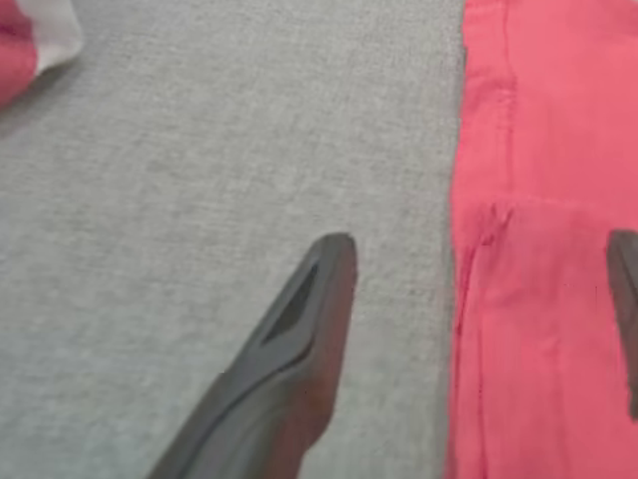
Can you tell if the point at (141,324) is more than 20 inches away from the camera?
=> no
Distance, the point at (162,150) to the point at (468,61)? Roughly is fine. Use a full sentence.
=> The real-world distance between the point at (162,150) and the point at (468,61) is approximately 4 inches.
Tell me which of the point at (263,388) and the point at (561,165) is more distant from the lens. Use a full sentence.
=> Seen from the camera, of the point at (263,388) and the point at (561,165) the further one is the point at (561,165).
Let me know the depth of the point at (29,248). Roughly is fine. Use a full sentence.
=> The point at (29,248) has a depth from the camera of 7 inches.
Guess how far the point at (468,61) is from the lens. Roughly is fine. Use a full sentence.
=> The point at (468,61) sits 8 inches from the camera.
